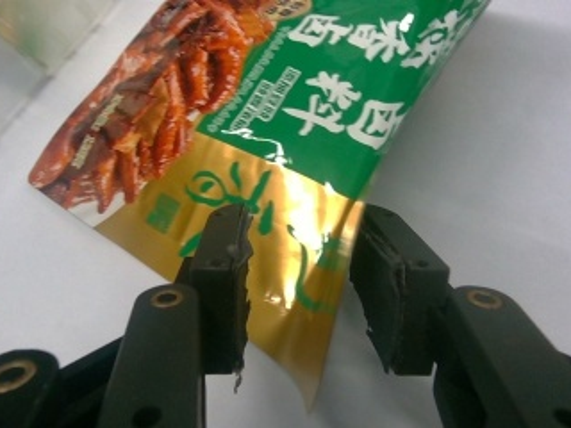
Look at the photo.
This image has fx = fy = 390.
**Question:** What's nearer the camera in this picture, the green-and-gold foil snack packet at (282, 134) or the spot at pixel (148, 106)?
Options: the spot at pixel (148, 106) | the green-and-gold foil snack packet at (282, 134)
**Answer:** the green-and-gold foil snack packet at (282, 134)

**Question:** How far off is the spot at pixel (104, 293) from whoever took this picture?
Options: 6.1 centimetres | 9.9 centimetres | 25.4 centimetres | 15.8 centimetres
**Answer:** 15.8 centimetres

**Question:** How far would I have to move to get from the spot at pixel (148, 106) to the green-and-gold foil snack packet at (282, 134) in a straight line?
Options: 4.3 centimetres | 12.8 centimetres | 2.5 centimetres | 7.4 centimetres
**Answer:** 7.4 centimetres

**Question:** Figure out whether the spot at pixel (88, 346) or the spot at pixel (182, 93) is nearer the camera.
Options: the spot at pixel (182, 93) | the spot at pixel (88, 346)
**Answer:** the spot at pixel (88, 346)

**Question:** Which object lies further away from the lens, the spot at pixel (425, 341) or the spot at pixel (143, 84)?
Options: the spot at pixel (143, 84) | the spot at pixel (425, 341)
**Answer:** the spot at pixel (143, 84)

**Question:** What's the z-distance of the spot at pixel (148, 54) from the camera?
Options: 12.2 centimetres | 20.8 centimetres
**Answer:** 20.8 centimetres

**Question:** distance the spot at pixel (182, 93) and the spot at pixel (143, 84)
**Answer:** 3.0 centimetres.

